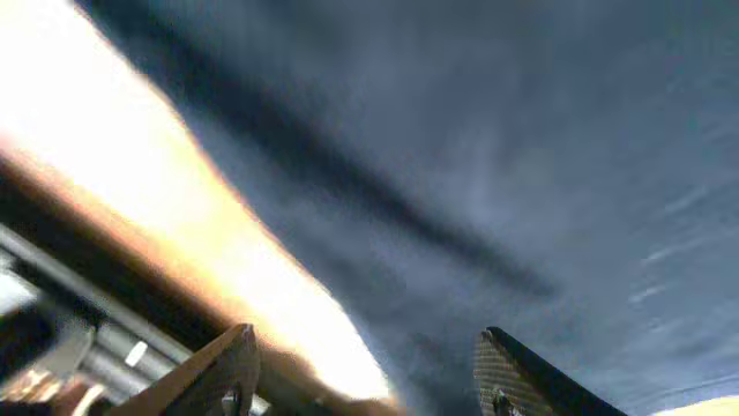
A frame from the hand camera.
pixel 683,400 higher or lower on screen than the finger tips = Lower
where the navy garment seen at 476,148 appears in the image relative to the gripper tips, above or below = Above
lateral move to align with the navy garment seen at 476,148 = Right by 0.036 meters
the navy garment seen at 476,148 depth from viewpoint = 0.125 meters
